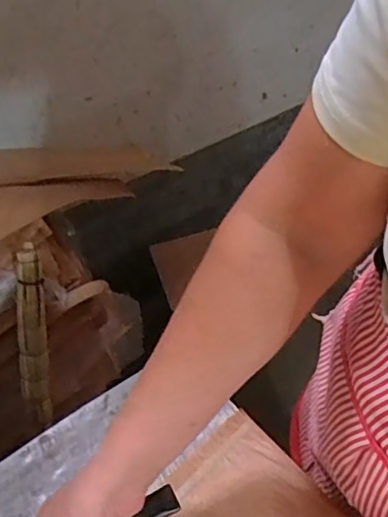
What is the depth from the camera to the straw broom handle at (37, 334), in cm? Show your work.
Edges: (27, 241), (40, 425)
Actual size parallel to the image plane ≈ 28.3 cm
Size in the image = √((40 − 27)² + (425 − 241)²) = 184 px
Focal length ≈ 560 px
Distance = focal length × actual size ÷ size in the image = 560 × 28.3 ÷ 184 = 86.1 cm
